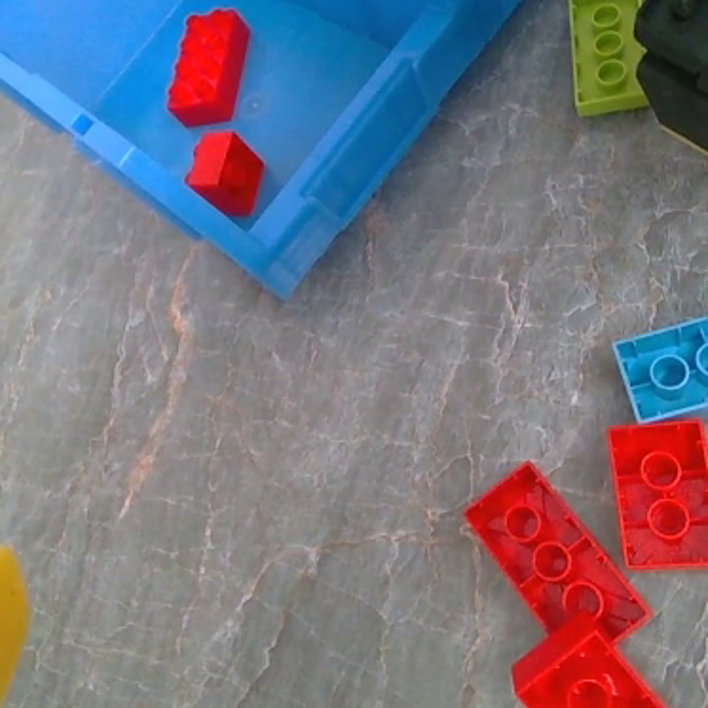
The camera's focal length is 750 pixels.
Which way the blue tray near (65, 0) moves to reach the red lego near (551, 558), left or right in the image: right.
toward the blue tray near (65, 0), the camera-relative depth direction for the red lego near (551, 558): farther
Toward the red lego near (551, 558), the blue tray near (65, 0) must move in the image in this vertical direction: down.
